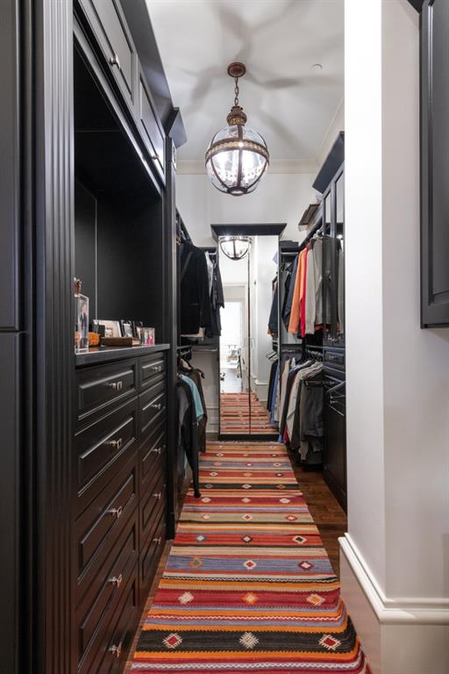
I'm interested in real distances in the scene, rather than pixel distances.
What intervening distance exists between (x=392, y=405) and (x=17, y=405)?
1.05 metres

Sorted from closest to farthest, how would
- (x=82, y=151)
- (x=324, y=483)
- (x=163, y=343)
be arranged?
(x=82, y=151), (x=163, y=343), (x=324, y=483)

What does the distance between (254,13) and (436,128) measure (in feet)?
6.03

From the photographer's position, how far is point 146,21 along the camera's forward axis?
4.19 ft

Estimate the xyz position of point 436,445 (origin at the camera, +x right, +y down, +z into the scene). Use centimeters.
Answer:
(69, 35, 110)

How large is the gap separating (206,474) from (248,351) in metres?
1.42

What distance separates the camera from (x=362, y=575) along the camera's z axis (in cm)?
122

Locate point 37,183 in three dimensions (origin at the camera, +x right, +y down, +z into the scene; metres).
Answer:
(-0.34, -0.28, 0.61)

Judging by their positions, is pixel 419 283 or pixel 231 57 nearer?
pixel 419 283

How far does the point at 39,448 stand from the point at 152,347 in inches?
34.2

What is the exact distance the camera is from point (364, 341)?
1274 millimetres

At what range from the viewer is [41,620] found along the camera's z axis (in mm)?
618

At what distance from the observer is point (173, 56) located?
2.44 meters

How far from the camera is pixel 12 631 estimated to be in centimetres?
59

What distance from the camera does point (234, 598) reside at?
1461 millimetres

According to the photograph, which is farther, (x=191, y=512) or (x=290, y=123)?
(x=290, y=123)

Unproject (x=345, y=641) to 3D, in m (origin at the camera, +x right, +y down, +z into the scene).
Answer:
(0.45, 1.13, 1.26)

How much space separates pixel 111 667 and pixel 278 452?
241 centimetres

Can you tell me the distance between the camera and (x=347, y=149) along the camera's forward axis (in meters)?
1.45

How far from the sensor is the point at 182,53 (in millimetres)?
2418

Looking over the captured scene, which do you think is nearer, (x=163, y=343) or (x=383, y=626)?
(x=383, y=626)

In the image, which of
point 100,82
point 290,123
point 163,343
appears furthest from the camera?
point 290,123

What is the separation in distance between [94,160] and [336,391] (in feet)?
6.32
